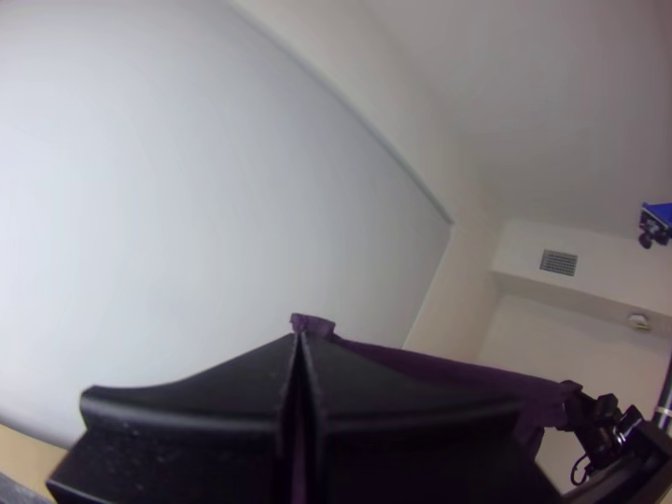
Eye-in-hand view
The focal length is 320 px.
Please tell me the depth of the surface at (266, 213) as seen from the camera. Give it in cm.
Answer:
Approximately 85.3 cm.
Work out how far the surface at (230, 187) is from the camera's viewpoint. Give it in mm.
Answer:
The camera is 781 mm from the surface at (230, 187).
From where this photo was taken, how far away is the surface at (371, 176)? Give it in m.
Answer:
1.076 m or so.
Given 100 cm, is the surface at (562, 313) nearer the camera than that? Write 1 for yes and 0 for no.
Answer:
0
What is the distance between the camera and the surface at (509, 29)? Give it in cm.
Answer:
Estimated at 69.9 cm.
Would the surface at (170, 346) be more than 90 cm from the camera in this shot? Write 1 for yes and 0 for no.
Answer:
0
